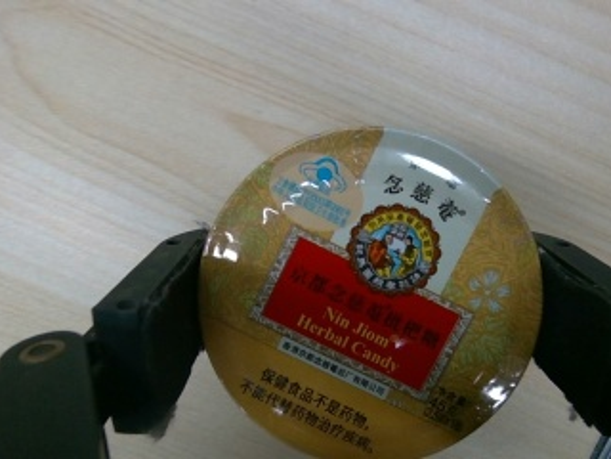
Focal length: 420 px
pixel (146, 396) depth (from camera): 6.6 centimeters
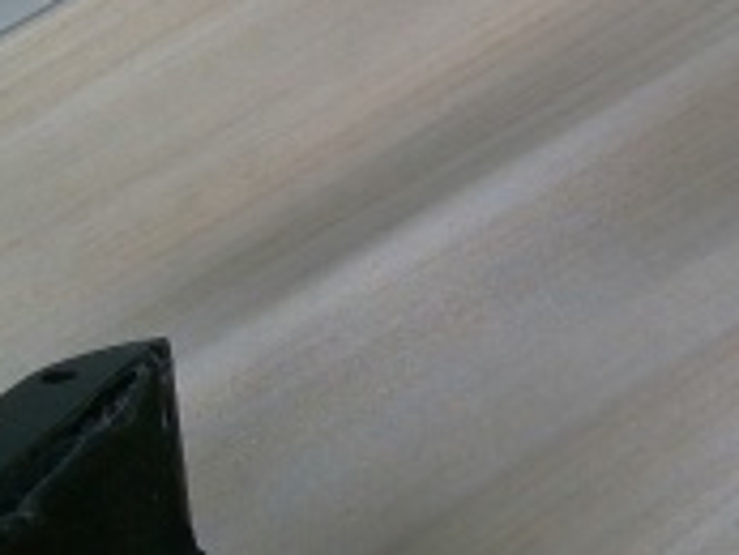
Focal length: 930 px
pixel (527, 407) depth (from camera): 12.1 centimeters
